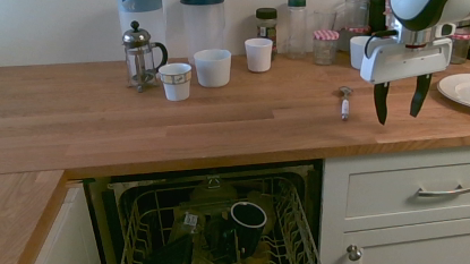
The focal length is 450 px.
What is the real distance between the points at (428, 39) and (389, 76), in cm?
9.7
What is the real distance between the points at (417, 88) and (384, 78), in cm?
11.6
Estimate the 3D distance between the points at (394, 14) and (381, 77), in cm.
16.2
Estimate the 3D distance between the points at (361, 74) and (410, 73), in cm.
10.1
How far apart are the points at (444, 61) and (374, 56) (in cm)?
17.8
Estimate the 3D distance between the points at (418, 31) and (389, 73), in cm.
15.4
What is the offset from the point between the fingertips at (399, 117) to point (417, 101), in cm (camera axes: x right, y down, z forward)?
3.7, -3.3, -0.1
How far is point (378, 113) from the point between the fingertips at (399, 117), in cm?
5.4
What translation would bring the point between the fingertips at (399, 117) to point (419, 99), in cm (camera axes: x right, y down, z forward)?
3.9, -3.7, -0.8
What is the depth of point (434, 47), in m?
0.88
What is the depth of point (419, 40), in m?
0.82
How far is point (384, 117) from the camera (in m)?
0.91
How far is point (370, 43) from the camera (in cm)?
82.9
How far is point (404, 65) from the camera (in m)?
0.86
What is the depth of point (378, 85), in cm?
87.4
